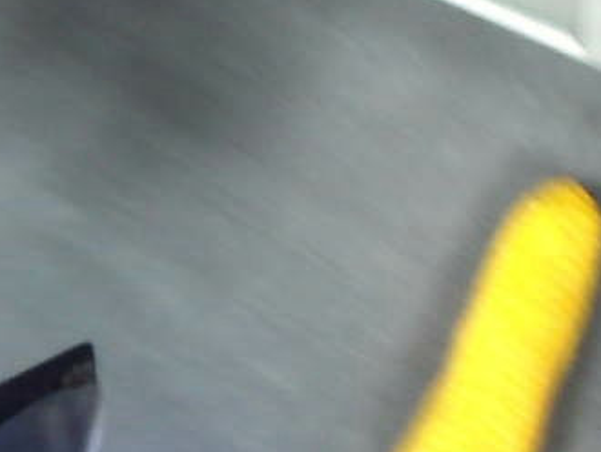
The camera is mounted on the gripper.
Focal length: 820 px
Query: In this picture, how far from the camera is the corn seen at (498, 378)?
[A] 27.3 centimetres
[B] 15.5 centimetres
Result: [A] 27.3 centimetres
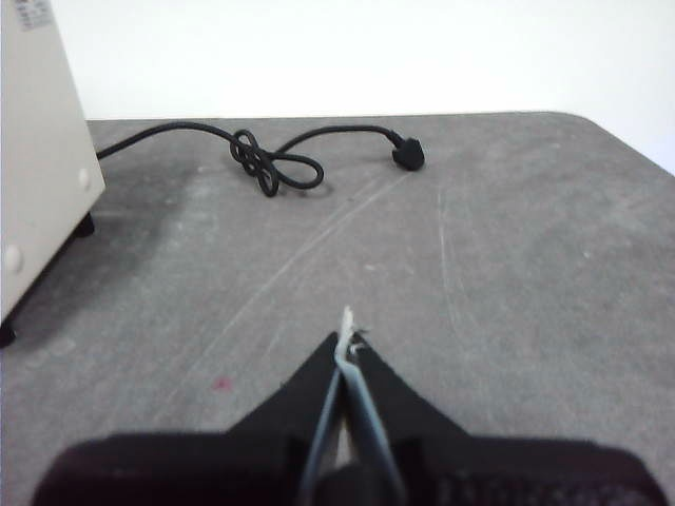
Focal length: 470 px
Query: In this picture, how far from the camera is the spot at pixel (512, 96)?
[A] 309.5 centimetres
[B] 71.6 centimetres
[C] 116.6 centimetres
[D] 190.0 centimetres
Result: [B] 71.6 centimetres
